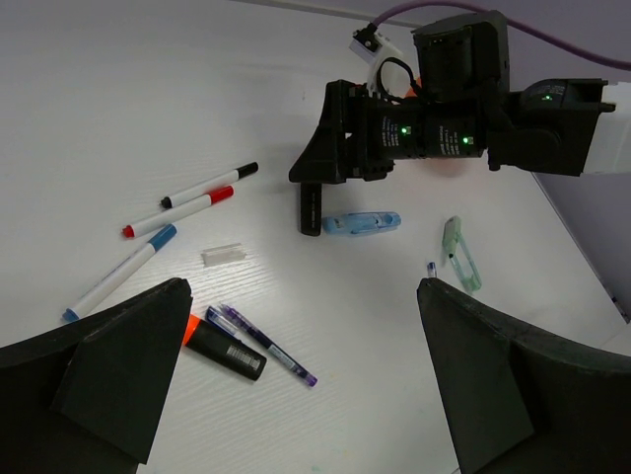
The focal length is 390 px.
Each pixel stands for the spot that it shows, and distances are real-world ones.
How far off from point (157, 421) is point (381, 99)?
35.8cm

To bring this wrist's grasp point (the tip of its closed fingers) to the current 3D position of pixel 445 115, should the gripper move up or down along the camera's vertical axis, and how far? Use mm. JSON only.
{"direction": "up", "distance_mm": 130}

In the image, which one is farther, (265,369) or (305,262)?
(305,262)

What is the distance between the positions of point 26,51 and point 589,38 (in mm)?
865

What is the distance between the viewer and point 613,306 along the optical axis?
682 mm

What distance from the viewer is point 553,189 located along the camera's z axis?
785mm

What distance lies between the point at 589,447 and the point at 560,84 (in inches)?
12.85

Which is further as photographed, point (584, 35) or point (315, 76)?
point (584, 35)

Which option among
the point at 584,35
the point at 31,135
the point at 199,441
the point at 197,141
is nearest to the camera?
the point at 199,441

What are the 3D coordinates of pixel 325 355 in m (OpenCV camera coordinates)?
(0.008, 0.117, 0.400)

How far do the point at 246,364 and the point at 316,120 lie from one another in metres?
0.35

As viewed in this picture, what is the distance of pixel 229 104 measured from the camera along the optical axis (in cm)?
48.7

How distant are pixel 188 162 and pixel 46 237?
15.6cm

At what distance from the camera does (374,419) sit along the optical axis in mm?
394

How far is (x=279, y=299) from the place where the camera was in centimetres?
40.4

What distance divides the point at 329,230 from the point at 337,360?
0.15 metres

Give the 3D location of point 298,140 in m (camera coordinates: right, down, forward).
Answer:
(-0.027, -0.135, 0.513)

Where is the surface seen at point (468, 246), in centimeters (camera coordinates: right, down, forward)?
(22.5, 0.6, 57.4)

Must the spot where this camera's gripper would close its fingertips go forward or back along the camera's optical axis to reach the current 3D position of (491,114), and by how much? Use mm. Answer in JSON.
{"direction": "forward", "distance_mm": 163}

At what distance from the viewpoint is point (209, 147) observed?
445 millimetres

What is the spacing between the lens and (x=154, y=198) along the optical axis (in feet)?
1.28

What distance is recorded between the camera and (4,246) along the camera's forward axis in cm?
31.4

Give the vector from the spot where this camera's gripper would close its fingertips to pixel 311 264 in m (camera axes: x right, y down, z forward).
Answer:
(-0.002, 0.008, 0.290)

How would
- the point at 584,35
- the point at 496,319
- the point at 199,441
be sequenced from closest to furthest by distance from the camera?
1. the point at 496,319
2. the point at 199,441
3. the point at 584,35

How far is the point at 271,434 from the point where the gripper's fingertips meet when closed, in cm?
25.3

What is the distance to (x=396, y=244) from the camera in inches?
20.13
